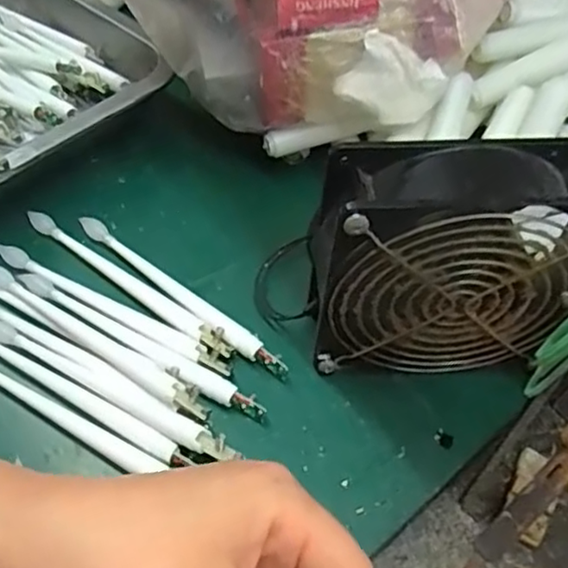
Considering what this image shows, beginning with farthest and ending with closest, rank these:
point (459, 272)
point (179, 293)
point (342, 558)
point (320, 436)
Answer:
1. point (179, 293)
2. point (320, 436)
3. point (459, 272)
4. point (342, 558)

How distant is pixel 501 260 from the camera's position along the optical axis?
27.3 cm

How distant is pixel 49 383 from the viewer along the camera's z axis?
32.1 cm

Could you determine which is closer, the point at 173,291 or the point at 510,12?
the point at 173,291

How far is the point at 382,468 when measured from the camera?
0.31 metres

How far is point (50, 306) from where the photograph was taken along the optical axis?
0.34m

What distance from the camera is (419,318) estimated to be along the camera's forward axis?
11.88 inches

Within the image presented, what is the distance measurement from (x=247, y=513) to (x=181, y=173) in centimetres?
26.1

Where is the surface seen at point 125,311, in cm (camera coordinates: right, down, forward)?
(-8.6, 1.4, 34.6)

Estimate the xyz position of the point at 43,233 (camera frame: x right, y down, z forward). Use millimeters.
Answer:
(-145, -30, 380)

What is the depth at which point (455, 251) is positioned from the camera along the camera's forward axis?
26.6 centimetres

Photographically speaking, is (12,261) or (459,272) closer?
(459,272)

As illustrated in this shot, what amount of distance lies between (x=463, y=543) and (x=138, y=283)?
0.20m

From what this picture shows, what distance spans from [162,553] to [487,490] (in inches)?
6.30

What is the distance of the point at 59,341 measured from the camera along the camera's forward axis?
12.99 inches

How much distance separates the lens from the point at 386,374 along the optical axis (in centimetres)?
34.1

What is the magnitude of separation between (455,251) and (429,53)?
15.4 centimetres

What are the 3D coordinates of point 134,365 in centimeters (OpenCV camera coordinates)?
(-7.6, 4.1, 32.3)

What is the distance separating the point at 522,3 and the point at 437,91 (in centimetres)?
9.9

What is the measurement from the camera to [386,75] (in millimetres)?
363

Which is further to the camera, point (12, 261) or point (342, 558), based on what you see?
point (12, 261)

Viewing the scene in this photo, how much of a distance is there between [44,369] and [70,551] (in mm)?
152

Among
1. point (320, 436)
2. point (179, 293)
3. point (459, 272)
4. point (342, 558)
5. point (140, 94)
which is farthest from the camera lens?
point (140, 94)
